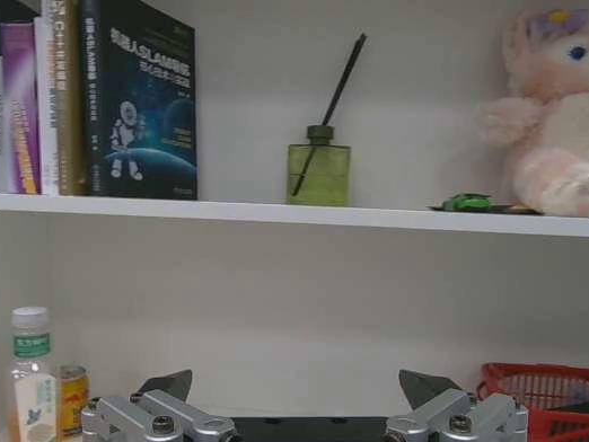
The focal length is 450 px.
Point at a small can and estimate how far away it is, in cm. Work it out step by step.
Position in the image: (73, 399)
Edges: (73, 366), (75, 434)
Size in the image = sqrt((75 - 73)^2 + (434 - 366)^2) = 68 px
Physical size: about 9.3 cm
Depth = focal length * physical size / size in the image = 450 * 9.3 / 68 = 61.5 cm
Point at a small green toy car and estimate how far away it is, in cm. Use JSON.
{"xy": [465, 203], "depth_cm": 50.0}
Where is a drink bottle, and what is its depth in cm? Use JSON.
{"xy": [33, 390], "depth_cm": 52.0}
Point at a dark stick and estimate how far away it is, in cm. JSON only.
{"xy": [344, 80], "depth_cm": 61.6}
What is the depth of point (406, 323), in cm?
68.1
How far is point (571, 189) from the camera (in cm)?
44.4
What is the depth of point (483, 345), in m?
0.68
